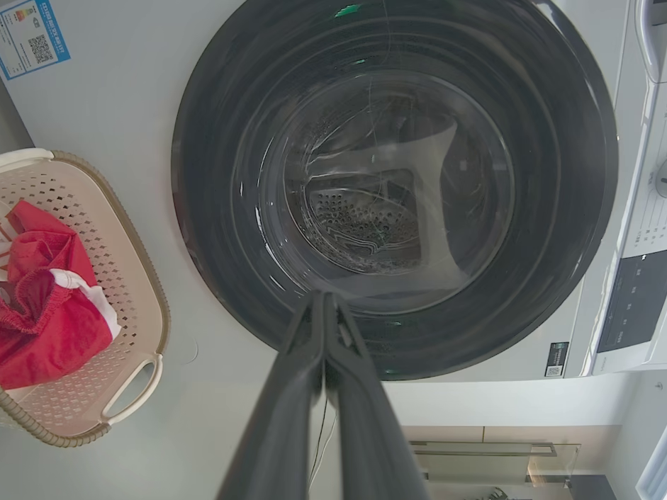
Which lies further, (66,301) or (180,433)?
(180,433)

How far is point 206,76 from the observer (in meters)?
0.330

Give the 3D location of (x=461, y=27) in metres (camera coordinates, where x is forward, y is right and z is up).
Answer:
(0.303, 0.114, 0.198)

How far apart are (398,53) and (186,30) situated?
0.211 m

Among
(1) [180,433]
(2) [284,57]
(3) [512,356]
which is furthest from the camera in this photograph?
(1) [180,433]

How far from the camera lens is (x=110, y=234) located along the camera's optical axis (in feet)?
1.384

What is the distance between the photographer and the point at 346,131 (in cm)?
39.7

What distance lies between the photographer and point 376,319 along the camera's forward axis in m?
0.445

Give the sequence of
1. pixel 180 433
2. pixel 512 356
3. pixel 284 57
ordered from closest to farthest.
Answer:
pixel 284 57 → pixel 512 356 → pixel 180 433

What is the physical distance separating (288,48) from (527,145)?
0.260 meters

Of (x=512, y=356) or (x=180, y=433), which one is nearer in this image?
(x=512, y=356)

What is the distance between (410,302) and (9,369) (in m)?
0.441

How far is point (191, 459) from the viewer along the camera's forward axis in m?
0.712

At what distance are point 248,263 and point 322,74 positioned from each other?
9.07 inches

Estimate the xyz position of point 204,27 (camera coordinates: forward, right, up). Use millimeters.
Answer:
(333, -127, 219)

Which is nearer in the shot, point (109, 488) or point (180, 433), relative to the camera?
point (109, 488)

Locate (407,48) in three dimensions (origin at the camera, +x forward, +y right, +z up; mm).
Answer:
(329, 71, 193)

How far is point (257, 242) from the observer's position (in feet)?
1.387

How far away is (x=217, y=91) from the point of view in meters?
0.337

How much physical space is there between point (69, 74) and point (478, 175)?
0.476 m

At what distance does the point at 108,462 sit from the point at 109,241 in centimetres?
35.0

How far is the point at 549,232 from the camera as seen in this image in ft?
1.213

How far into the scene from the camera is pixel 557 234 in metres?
0.366
